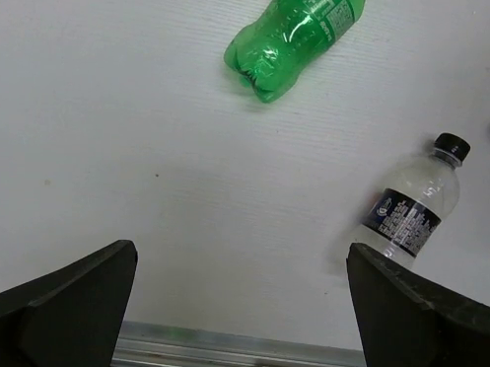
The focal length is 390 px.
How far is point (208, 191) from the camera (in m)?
0.370
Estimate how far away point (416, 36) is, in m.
0.355
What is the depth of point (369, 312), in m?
0.122
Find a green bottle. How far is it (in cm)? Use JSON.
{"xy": [318, 5], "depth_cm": 28.8}
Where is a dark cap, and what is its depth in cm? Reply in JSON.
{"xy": [449, 143], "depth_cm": 34.0}
